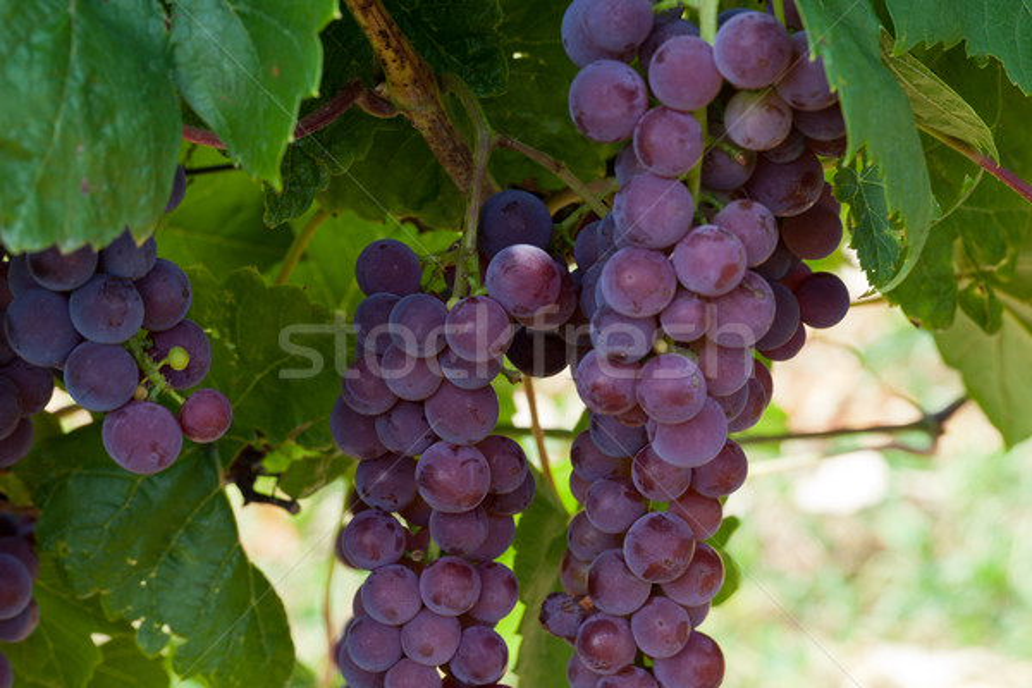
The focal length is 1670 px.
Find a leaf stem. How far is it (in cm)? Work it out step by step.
Position in the image: (539, 434)
Endpoints: (525, 377), (556, 494)
Size in pixels = √((556 - 525)² + (494 - 377)²) = 121 px
True size ≈ 3.5 cm
Depth = focal length · true size / size in pixels = 1670 · 3.5 / 121 = 48.3 cm
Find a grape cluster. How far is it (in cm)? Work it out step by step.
Position in the image: (448, 477)
Endpoints: (420, 683), (489, 202)
Size in pixels = √((489 - 420)² + (683 - 202)²) = 486 px
True size ≈ 11.0 cm
Depth = focal length · true size / size in pixels = 1670 · 11.0 / 486 = 37.8 cm
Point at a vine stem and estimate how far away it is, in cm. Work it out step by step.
Position in the image: (473, 188)
Endpoints: (465, 85), (465, 296)
Size in pixels = 296 - 85 = 211 px
True size ≈ 4.8 cm
Depth = focal length · true size / size in pixels = 1670 · 4.8 / 211 = 38.0 cm
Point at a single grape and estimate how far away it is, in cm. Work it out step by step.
Position in the image: (608, 100)
Endpoints: (594, 140), (621, 62)
Size in pixels = √((621 - 594)² + (140 - 62)²) = 83 px
True size ≈ 1.7 cm
Depth = focal length · true size / size in pixels = 1670 · 1.7 / 83 = 34.2 cm
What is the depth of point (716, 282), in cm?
33.0
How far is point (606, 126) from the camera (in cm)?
34.0
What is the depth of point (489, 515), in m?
0.388
